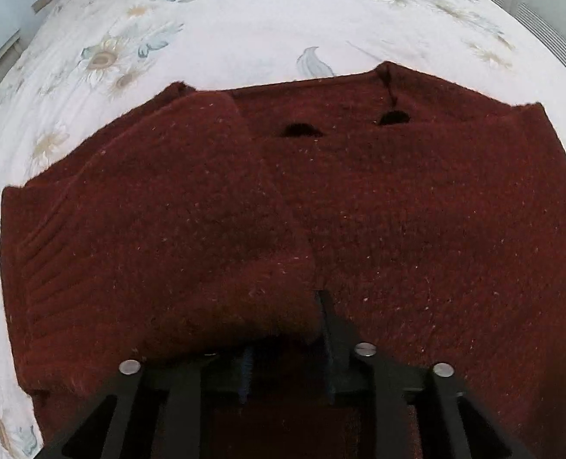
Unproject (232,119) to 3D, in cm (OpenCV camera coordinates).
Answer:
(-2.7, -5.9, 13.3)

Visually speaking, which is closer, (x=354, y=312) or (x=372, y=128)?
(x=354, y=312)

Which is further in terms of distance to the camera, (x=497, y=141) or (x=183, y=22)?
(x=183, y=22)

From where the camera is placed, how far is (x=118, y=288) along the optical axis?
0.10 meters

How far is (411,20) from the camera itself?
0.23 m

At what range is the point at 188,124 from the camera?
126 millimetres

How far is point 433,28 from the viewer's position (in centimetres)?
22.0

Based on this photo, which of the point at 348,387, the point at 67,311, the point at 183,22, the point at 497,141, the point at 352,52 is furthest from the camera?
the point at 183,22

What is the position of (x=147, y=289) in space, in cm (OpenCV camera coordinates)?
(-5.6, 2.5, 9.9)

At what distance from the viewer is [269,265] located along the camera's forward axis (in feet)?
0.34

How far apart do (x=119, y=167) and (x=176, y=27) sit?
0.809 feet

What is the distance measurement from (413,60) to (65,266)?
1.008 ft

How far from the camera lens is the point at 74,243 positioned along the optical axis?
110 mm

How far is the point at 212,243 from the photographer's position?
104mm

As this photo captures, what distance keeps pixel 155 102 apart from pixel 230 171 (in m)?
0.09

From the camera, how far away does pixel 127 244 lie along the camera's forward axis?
108 millimetres

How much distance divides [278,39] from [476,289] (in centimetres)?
25.0

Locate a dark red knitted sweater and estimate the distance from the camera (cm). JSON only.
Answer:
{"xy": [413, 214], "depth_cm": 11.5}
